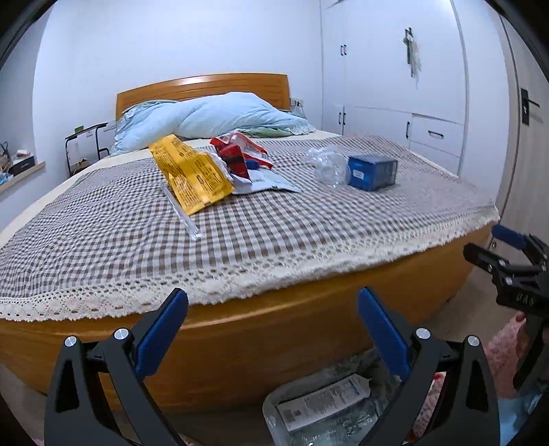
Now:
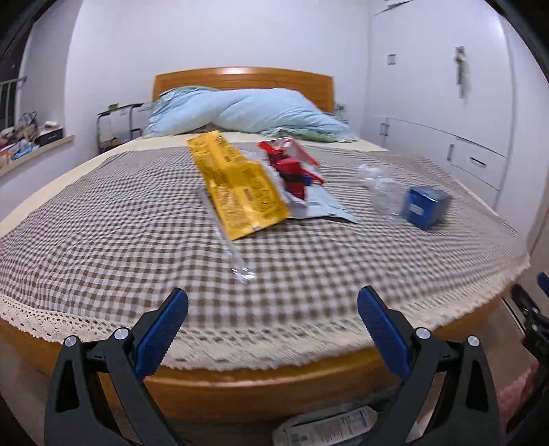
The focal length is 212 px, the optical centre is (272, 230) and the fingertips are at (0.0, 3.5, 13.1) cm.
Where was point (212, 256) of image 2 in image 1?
[171, 227]
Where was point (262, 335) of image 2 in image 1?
[210, 274]
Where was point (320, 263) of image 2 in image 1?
[260, 220]
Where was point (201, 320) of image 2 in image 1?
[162, 269]
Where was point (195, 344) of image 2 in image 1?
[157, 289]
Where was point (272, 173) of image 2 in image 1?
[218, 159]
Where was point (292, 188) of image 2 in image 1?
[236, 169]
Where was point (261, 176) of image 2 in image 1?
[209, 163]
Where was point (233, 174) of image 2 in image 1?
[187, 166]
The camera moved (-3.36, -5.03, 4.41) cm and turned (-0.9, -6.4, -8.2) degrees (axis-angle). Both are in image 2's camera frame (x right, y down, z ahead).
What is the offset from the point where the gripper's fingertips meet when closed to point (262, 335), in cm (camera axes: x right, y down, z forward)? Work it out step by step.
Match in image 1: (210, 274)
Lens distortion: too large to triangulate
Estimated depth ≈ 14.8 cm
Right of the camera ≈ -0.7 cm
Down from the camera ≈ 8.0 cm
From the fingertips = (right, down, depth) - fingertips = (-0.7, 8.0, 14.8) - (0.0, 3.5, 13.1) = (-0.7, 4.5, 1.7) cm
Between the fingers? no
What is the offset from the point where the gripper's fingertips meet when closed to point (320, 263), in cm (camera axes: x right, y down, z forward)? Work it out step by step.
Match in image 1: (260, 220)
Lens distortion: small
Corrected for the turn = (260, 220) rotated by (0.9, 6.4, 8.2) degrees = (285, 217)
Parallax in y = 217 - 263 = -46 px
Pixels from centre = 217 - 230 = -13 px
Depth = (focal length * move down - pixels from centre * move ahead) / parallax = (212 * (-5.03) - (-13) * 4.41) / (-46) = (-1066.36 - (-57.33)) / (-46) = -1009.03 / (-46) = 21.9 cm
Right of the camera ≈ 5.2 cm
Down from the camera ≈ 3.5 cm
From the fingertips = (right, down, depth) - fingertips = (5.2, 3.5, 21.9) - (0.0, 3.5, 13.1) = (5.2, 0.0, 8.8) cm
Between the fingers? no
